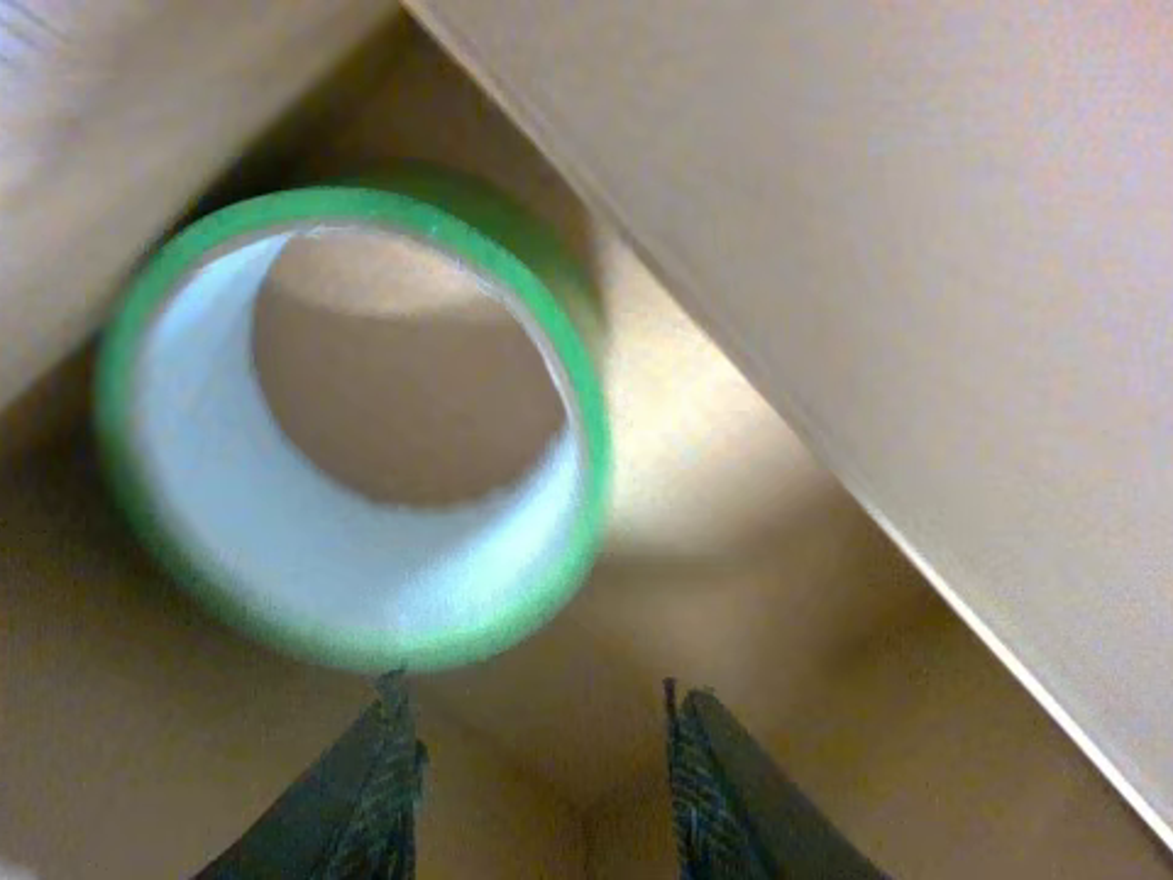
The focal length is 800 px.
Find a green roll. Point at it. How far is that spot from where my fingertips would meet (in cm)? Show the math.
Where the fingertips would meet: at (546, 728), depth ~ 9.5 cm
Green roll: at (372, 585), depth ~ 17.4 cm
Ahead = object depth - fingertip depth = 17.4 - 9.5 = 7.9 cm
Right of the fingertips ~ -3.8 cm
Down from the fingertips ~ -0.2 cm
Distance = sqrt(ahead**2 + right**2 + down**2) = sqrt(7.9**2 + (-3.8)**2 + (-0.2)**2) = 8.8 cm
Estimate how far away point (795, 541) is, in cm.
19.1
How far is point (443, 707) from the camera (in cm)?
22.1
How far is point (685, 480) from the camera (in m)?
0.186
